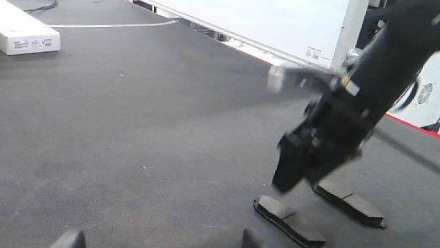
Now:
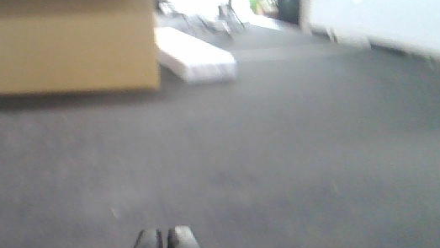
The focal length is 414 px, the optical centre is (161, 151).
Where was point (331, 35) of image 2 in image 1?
[151, 5]
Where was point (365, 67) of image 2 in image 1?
[177, 45]
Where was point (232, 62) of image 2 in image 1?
[54, 34]
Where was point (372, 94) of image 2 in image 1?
[180, 73]
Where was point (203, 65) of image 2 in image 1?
[25, 36]
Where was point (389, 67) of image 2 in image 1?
[196, 46]
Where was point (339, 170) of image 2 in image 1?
[149, 153]
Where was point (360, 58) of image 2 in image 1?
[173, 34]
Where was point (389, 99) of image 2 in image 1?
[193, 80]
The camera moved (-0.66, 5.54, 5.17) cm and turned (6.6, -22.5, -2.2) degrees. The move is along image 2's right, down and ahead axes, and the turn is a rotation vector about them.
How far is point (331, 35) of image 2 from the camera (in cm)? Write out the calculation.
In image 1: (151, 5)
Lens distortion: small
With the camera's turn undone = (151, 5) rotated by (-6.6, 22.5, 2.2) degrees = (324, 52)
Shift in y = 52 − 35 = 17 px
Pixels from centre = 52 − 151 = -99 px
Depth = (focal length × move down − pixels from centre × move ahead) ÷ shift = (414 × 5.54 − (-99) × 5.17) ÷ 17 = (2293.56 − (-511.83)) ÷ 17 = 2805.39 ÷ 17 = 165.0 cm
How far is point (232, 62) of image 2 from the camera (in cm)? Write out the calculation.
In image 1: (54, 34)
Lens distortion: small
With the camera's turn undone = (54, 34) rotated by (-6.6, 22.5, 2.2) degrees = (223, 86)
Shift in y = 86 − 62 = 24 px
Pixels from centre = 86 − 151 = -65 px
Depth = (focal length × move down − pixels from centre × move ahead) ÷ shift = (414 × 5.54 − (-65) × 5.17) ÷ 24 = (2293.56 − (-336.05)) ÷ 24 = 2629.61 ÷ 24 = 109.6 cm
